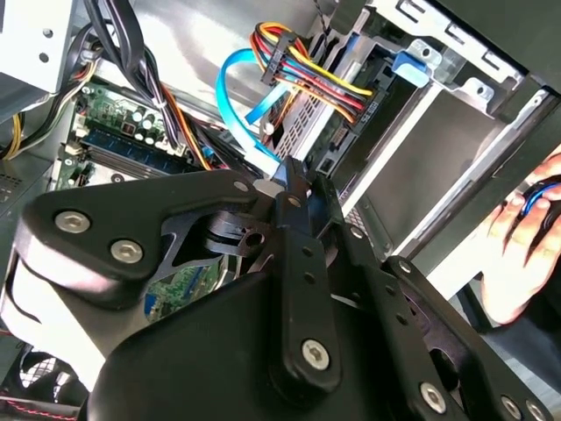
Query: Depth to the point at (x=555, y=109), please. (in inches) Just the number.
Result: 6
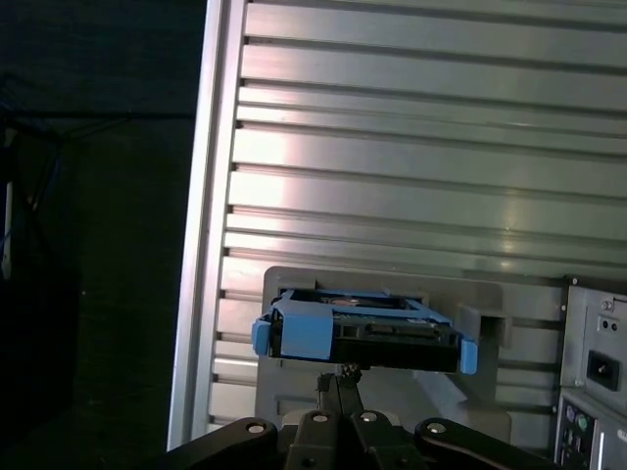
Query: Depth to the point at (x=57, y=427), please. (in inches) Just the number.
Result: 46
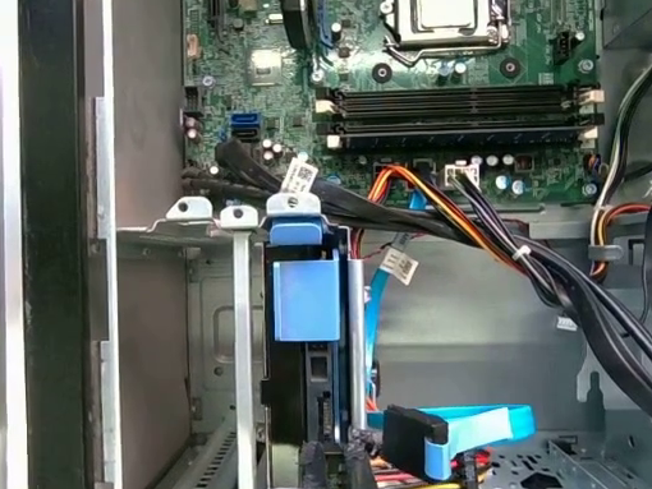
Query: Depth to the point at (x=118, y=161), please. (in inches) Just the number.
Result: 8
